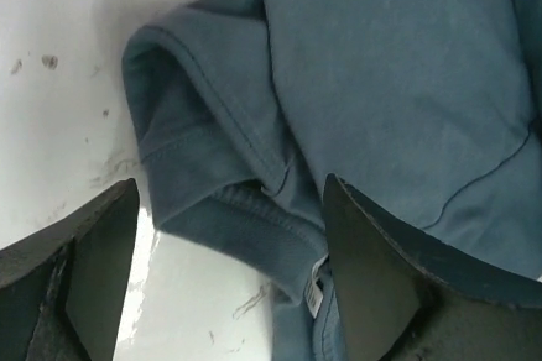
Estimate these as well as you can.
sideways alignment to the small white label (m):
right 0.04
